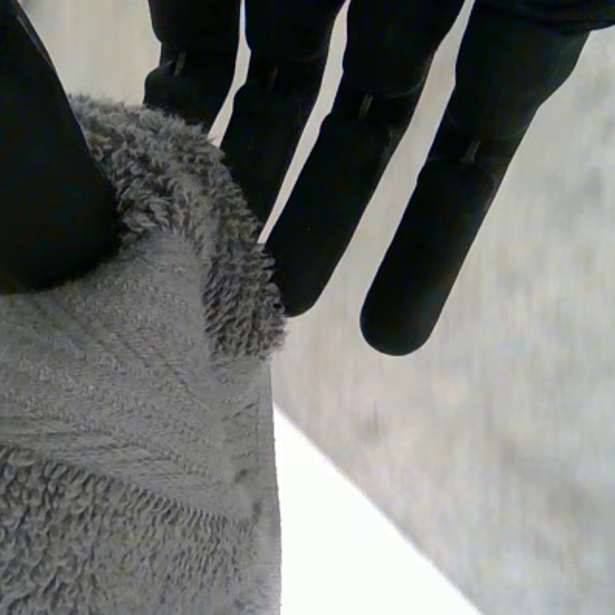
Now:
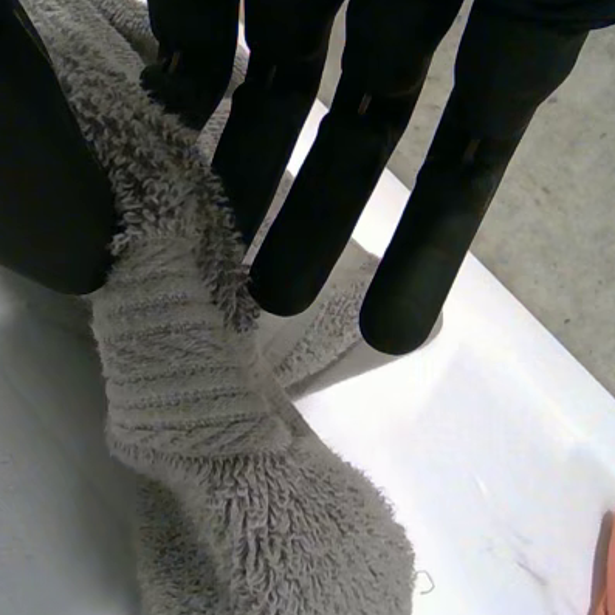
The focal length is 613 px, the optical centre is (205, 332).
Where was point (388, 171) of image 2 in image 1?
[312, 450]
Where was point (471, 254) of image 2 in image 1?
[388, 523]
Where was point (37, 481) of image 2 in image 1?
out of view
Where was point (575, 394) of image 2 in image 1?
out of view
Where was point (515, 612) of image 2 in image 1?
out of view
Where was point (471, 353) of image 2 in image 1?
out of view
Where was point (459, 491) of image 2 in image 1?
out of view
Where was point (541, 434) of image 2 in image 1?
out of view
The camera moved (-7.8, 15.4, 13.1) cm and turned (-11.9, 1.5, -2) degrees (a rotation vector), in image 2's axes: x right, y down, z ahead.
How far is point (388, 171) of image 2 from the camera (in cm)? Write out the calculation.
Same point in image 1: (312, 450)
Lens distortion: small
With the camera's turn undone = (312, 450) rotated by (11.9, -1.5, 2) degrees = (292, 324)
Parallax in y = 324 - 171 = 153 px
Pixels from centre = 324 - 332 = -8 px
Depth = (focal length · move down - pixels from centre · move ahead) / parallax = (613 · 15.4 - (-8) · 13.1) / 153 = (9440.2 - (-104.8)) / 153 = 9545 / 153 = 62.4 cm
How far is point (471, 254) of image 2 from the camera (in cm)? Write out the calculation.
Same point in image 1: (388, 523)
Lens distortion: small
With the camera's turn undone = (388, 523) rotated by (11.9, -1.5, 2) degrees = (359, 395)
Parallax in y = 395 - 254 = 141 px
Pixels from centre = 395 - 332 = 63 px
Depth = (focal length · move down - pixels from centre · move ahead) / parallax = (613 · 15.4 - 63 · 13.1) / 141 = (9440.2 - 825.3) / 141 = 8614.9 / 141 = 61.1 cm
